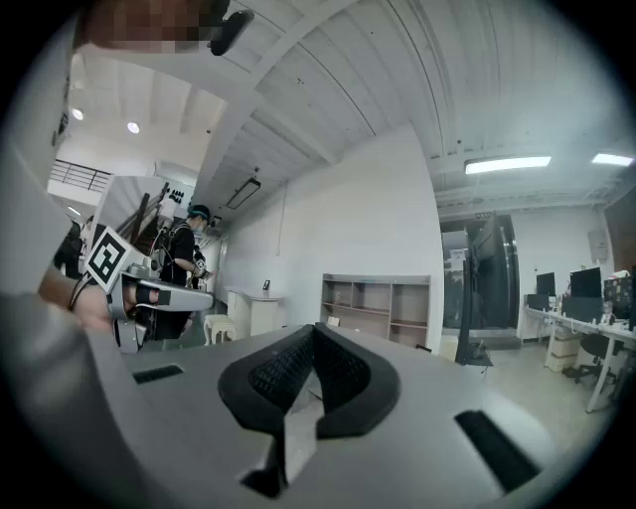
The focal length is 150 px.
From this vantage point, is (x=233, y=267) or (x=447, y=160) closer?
(x=447, y=160)

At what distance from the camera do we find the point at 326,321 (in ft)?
4.581

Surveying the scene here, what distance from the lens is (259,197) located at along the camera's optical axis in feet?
9.836

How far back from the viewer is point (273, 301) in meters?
1.549

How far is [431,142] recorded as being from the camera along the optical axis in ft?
4.467

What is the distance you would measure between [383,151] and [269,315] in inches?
84.58

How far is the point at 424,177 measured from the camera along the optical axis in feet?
3.426

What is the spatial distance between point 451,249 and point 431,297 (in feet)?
9.762

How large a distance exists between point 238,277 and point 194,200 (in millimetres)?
2024

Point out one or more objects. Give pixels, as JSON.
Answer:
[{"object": "person", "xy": [189, 249]}]

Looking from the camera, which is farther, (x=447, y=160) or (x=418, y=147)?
(x=447, y=160)

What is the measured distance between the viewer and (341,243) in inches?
59.24

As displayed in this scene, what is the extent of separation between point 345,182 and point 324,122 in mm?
730

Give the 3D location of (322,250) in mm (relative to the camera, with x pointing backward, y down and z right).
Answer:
(-1655, -15, 42)

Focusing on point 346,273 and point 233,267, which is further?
point 233,267

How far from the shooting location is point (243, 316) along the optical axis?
1637 mm

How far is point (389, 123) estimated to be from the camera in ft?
4.186

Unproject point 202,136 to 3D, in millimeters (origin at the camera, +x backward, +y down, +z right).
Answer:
(-2231, -2439, -2473)
